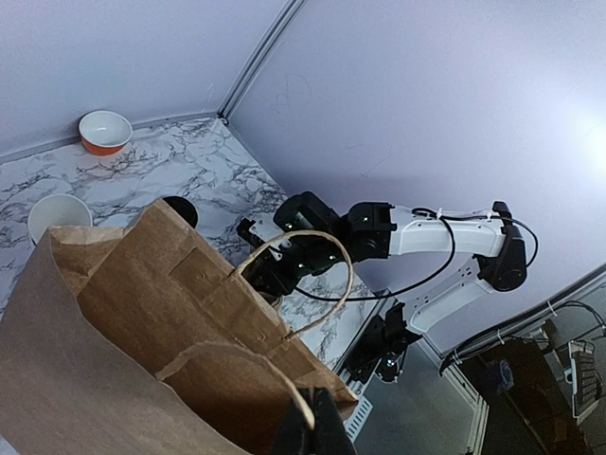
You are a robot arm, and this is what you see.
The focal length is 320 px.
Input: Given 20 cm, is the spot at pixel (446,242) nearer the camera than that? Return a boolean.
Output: false
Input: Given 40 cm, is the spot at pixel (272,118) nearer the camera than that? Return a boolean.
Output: false
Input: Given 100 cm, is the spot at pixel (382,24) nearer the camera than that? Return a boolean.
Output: true
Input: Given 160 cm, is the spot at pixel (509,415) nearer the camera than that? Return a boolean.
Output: false
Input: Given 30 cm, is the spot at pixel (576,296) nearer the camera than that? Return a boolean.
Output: false
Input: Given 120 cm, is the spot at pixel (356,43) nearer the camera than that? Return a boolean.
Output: true
